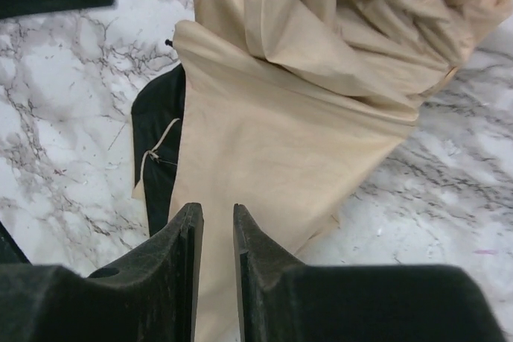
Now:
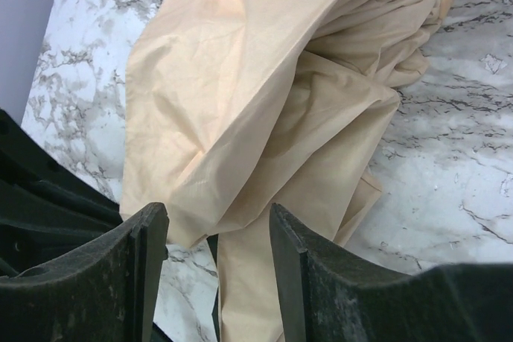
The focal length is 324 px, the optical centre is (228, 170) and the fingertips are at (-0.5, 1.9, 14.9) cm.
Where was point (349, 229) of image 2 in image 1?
[301, 250]
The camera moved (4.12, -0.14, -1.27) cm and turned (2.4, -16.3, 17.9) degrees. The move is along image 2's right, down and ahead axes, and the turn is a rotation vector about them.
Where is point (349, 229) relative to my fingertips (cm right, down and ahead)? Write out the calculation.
Same point in image 1: (301, 250)
Lens distortion: small
Without the rotation = (301, 250) rotated by (-2.4, 16.3, -17.9) degrees = (435, 230)
Parallax in x = 435 - 349 = 86 px
Pixels from centre = 435 - 228 = 207 px
Depth = (focal length × move right - pixels from centre × move ahead) / parallax = (324 × 4.12 - 207 × (-1.27)) / 86 = (1334.88 - (-262.89)) / 86 = 1597.77 / 86 = 18.6 cm
Right of the camera = (x - centre x) × depth / focal length = (349 - 228) × 18.6 / 324 = 6.9 cm
Down from the camera = (y - centre y) × depth / focal length = (229 - 170) × 18.6 / 324 = 3.4 cm
From the fingertips = (right, down, depth) - fingertips = (6.9, 3.4, 18.6) - (-0.5, 1.9, 14.9) = (7.4, 1.5, 3.7) cm
Is that point where the fingertips would close? no
